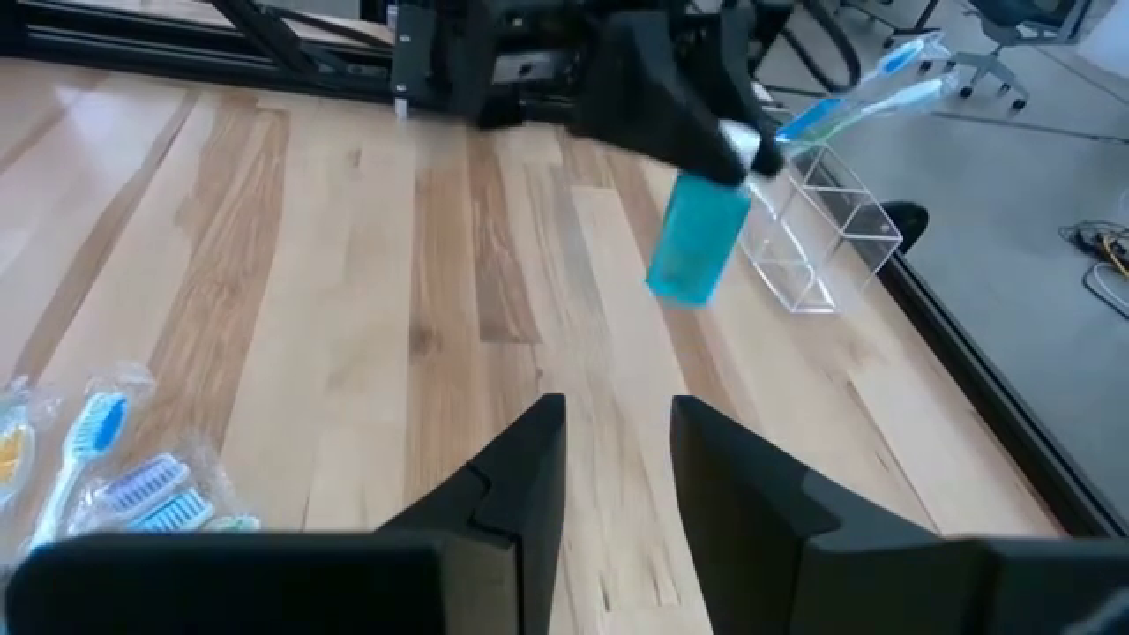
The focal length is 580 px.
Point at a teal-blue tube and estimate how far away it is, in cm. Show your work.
Location: (708, 205)
Edge pixels: (662, 229), (729, 252)
Size in pixels = √((729 - 662)² + (252 - 229)²) = 71 px
True size ≈ 3.3 cm
Distance = focal length · true size / size in pixels = 580 · 3.3 / 71 = 27.0 cm
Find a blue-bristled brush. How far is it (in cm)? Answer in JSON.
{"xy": [96, 429], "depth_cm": 24.1}
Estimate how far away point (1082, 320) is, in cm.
227.1
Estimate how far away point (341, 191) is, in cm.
43.2
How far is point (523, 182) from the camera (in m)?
0.493
